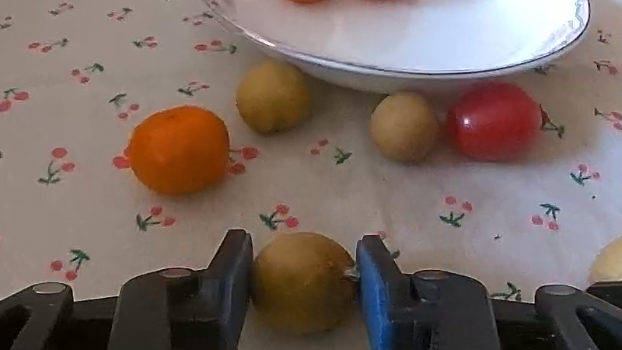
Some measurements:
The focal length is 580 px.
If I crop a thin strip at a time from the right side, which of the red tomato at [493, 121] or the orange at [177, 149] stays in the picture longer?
the orange

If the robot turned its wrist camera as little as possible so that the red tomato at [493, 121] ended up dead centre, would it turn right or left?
right

